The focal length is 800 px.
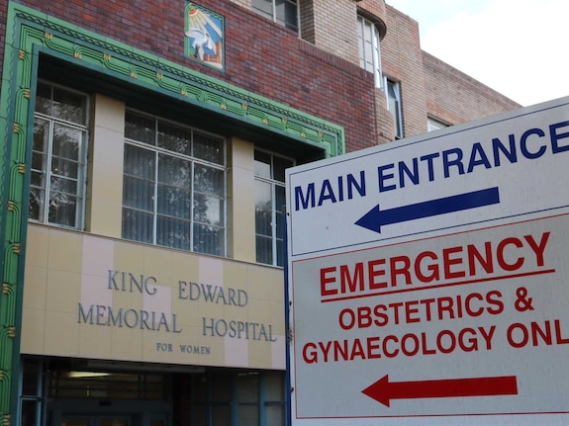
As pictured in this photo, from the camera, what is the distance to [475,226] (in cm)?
329

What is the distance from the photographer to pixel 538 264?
10.1 feet

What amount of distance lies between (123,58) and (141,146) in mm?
1566

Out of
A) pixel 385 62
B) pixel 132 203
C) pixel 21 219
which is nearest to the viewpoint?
pixel 21 219

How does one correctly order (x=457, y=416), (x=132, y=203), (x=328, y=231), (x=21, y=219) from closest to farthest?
(x=457, y=416) < (x=328, y=231) < (x=21, y=219) < (x=132, y=203)

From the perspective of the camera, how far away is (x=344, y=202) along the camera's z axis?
12.3 feet

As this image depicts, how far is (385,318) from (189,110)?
1020cm

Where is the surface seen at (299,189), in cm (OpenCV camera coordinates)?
(7, -12, 398)

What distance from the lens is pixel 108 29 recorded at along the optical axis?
11984mm

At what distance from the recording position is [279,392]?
46.8 feet

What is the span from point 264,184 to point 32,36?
213 inches

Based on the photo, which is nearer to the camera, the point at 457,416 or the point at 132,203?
the point at 457,416

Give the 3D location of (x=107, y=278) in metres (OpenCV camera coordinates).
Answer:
(-2.60, 0.96, 11.60)

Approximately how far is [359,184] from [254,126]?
10.4 metres

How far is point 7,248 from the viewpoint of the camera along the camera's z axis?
10.1m

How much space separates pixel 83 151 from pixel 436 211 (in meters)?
9.47

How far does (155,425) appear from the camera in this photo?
46.3 feet

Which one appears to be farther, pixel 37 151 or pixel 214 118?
pixel 214 118

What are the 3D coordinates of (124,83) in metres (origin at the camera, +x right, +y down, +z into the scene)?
(-2.46, -1.99, 12.14)

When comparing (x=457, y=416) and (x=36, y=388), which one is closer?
(x=457, y=416)

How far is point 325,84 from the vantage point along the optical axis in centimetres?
1566

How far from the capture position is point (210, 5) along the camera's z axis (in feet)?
44.8

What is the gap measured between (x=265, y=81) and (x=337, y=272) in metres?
11.0
